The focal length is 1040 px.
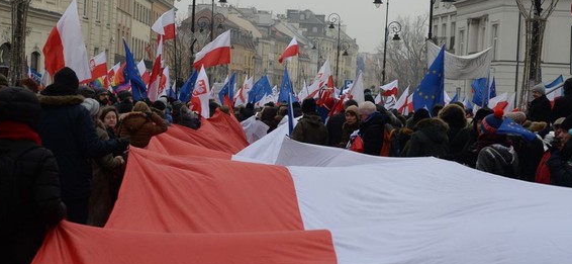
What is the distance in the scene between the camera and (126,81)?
26.7 metres

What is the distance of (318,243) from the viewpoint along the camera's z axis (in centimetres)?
508

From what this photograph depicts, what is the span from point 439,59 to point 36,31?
129 feet

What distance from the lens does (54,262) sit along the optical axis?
518 centimetres

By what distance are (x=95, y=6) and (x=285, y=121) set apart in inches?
2077

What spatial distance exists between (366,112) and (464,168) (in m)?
6.19

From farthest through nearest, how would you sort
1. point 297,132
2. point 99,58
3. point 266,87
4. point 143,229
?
point 266,87 → point 99,58 → point 297,132 → point 143,229

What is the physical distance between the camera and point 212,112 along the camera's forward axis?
921 inches

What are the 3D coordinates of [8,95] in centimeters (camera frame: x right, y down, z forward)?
(-153, -20, 569)

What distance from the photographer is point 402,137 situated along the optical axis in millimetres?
12369

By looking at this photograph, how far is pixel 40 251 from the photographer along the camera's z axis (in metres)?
5.31

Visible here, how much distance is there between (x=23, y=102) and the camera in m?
5.69

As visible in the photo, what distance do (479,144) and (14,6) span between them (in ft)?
46.3

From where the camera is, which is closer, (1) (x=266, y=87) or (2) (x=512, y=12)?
(1) (x=266, y=87)

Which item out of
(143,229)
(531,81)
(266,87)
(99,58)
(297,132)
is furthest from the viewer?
(266,87)

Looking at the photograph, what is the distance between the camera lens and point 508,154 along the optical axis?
8.94m

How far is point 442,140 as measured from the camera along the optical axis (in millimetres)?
10607

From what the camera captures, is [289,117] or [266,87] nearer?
[289,117]

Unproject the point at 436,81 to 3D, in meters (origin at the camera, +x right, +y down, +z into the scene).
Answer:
(2.30, -0.77, 15.92)

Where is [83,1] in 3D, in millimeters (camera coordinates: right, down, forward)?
(-12794, -8230, 65055)

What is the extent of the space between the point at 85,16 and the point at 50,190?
61.7m

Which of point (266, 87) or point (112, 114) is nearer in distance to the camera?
point (112, 114)

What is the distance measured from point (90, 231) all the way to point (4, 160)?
0.65 meters
